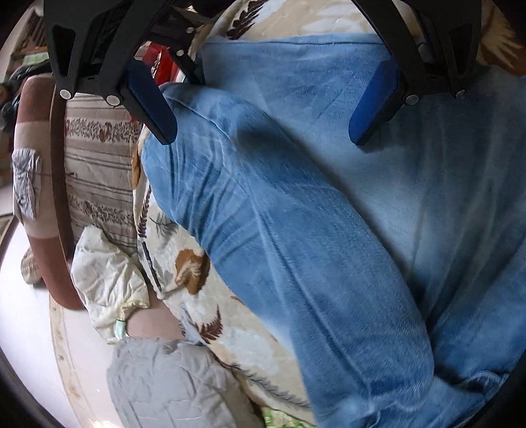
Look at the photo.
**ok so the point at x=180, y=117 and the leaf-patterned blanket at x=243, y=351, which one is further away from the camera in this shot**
the leaf-patterned blanket at x=243, y=351

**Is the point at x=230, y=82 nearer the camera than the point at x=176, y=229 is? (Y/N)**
Y

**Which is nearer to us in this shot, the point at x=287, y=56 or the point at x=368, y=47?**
the point at x=368, y=47

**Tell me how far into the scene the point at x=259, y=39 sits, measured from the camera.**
15.5 centimetres

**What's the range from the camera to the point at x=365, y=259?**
7.4 centimetres

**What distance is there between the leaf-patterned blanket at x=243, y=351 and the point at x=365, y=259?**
26.7 centimetres

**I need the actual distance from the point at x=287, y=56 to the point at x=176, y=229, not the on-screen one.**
31.0 centimetres

